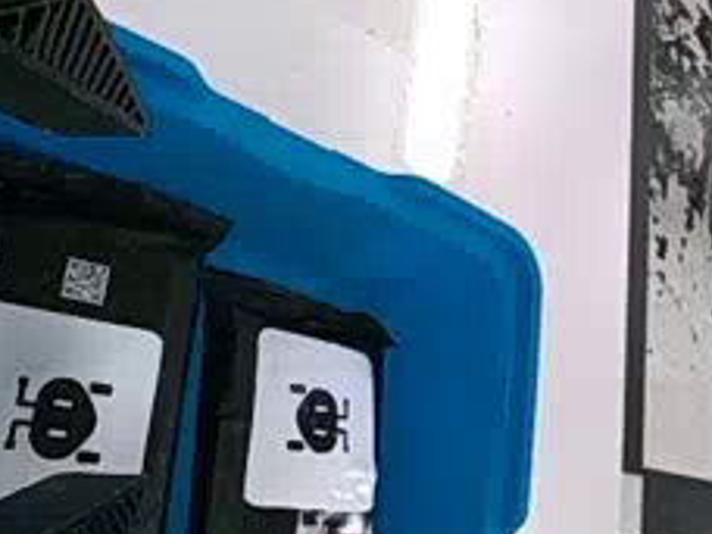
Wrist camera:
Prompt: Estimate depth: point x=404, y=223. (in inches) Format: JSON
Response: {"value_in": 10.2}

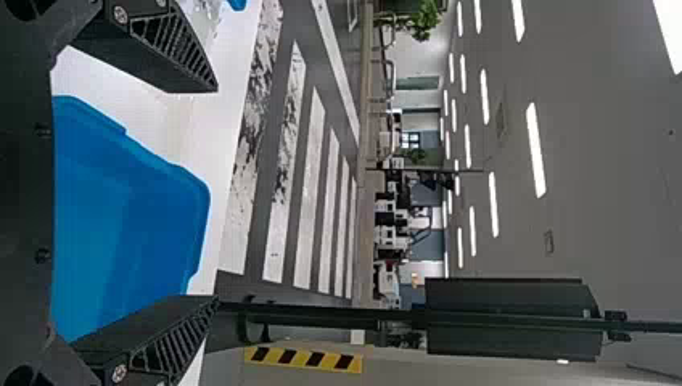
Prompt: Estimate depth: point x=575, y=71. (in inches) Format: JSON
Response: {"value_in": 133.5}

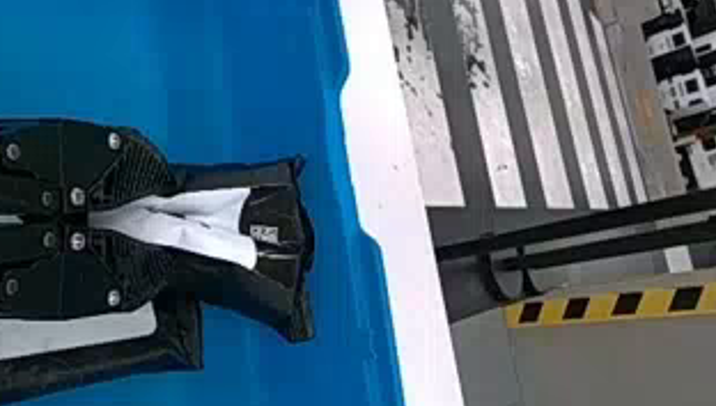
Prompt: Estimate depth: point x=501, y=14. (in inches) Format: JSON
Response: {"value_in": 116.5}

